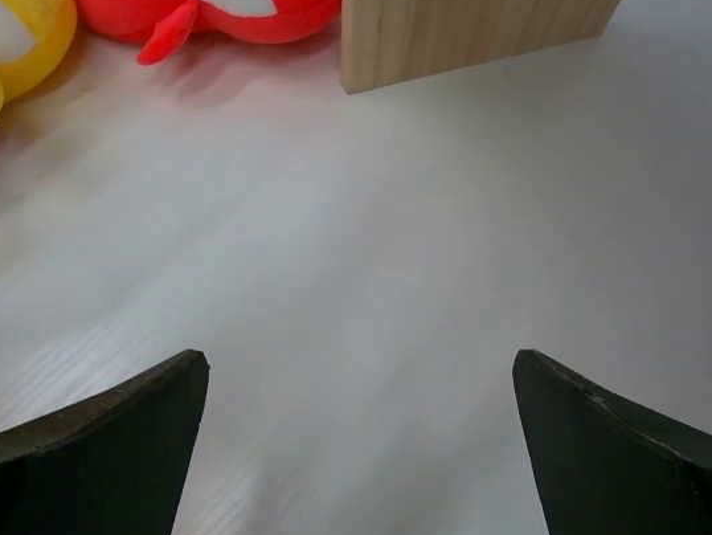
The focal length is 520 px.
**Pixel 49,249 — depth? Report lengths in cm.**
approx. 27.1 cm

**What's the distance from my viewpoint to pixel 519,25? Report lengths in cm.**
approx. 33.7 cm

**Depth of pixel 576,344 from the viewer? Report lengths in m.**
approx. 0.261 m

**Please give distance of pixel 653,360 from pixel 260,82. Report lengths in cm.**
approx. 28.0 cm

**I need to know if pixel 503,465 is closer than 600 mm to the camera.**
yep

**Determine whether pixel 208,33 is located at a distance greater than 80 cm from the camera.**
nope

